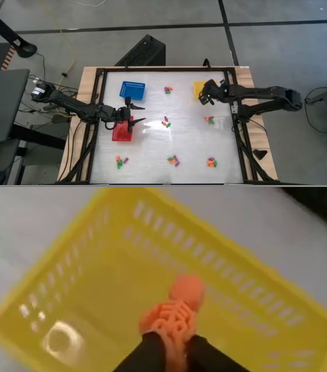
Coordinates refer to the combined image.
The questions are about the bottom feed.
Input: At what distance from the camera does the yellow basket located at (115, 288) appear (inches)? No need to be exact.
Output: 9 inches
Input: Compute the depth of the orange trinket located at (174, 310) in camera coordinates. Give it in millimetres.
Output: 114 millimetres
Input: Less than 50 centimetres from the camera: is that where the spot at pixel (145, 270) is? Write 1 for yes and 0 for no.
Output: 1
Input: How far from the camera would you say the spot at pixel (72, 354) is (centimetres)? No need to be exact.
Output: 20 centimetres
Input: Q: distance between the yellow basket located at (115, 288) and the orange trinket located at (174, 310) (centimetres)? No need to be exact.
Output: 12 centimetres
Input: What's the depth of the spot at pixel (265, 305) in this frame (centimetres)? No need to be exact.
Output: 21 centimetres
